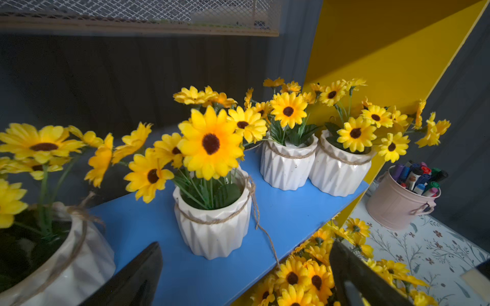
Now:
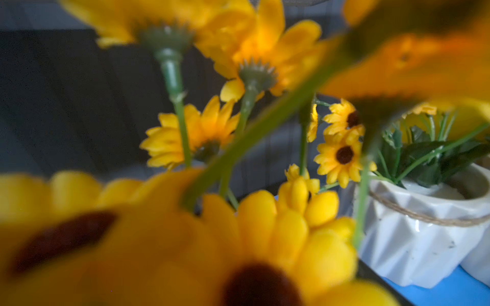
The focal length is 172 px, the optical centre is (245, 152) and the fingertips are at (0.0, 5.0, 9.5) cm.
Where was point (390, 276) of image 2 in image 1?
[279, 186]
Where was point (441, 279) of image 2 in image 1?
[301, 187]
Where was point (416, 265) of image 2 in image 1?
[286, 178]
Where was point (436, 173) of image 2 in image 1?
[298, 138]
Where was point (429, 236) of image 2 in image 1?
[288, 163]
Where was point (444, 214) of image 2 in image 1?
[292, 154]
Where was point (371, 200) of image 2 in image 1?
[270, 151]
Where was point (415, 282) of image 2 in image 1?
[289, 187]
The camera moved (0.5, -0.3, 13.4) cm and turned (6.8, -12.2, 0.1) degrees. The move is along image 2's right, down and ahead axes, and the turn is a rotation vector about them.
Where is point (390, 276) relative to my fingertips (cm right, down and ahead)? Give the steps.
Same point in image 1: (279, 186)
Lens distortion: small
Without the rotation = (279, 186) rotated by (-6.8, 12.2, -0.1) degrees = (321, 211)
Disparity in x = 321 − 390 = -69 px
Pixels from centre = 321 − 245 = 76 px
Depth = (focal length × move right − pixels from centre × move ahead) ÷ disparity = (172 × 0.5 − 76 × 13.4) ÷ (-69) = (86 − 1018.4) ÷ (-69) = -932.4 ÷ (-69) = 13.5 cm
Right of the camera ≈ 11.4 cm
Down from the camera ≈ 9.1 cm
Offset = (right, down, depth) − fingertips = (11.4, 9.1, 13.5) − (0.0, 5.0, 9.5) = (11.4, 4.1, 4.0) cm
Would the fingertips close on that exact spot? no
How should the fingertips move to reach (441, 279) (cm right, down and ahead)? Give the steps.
Same point in image 1: (301, 187)
Lens distortion: small
Without the rotation = (301, 187) rotated by (-6.8, 12.2, -0.1) degrees = (348, 214)
Disparity in x = 348 − 441 = -93 px
Pixels from centre = 348 − 245 = 103 px
Depth = (focal length × move right − pixels from centre × move ahead) ÷ disparity = (172 × 0.5 − 103 × 13.4) ÷ (-93) = (86 − 1380.2) ÷ (-93) = -1294.2 ÷ (-93) = 13.9 cm
Right of the camera ≈ 16.0 cm
Down from the camera ≈ 9.7 cm
Offset = (right, down, depth) − fingertips = (16.0, 9.7, 13.9) − (0.0, 5.0, 9.5) = (16.0, 4.7, 4.4) cm
Would the fingertips close on that exact spot? no
